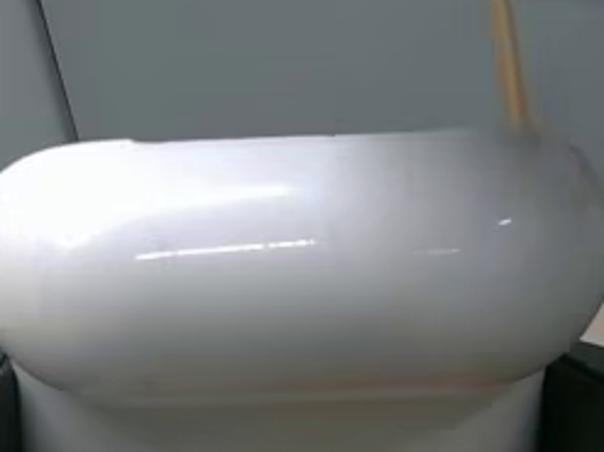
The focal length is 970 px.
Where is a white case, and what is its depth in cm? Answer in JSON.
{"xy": [292, 375], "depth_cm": 7.5}
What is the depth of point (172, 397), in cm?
7.9
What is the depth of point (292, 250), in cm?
7.2
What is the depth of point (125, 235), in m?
0.073
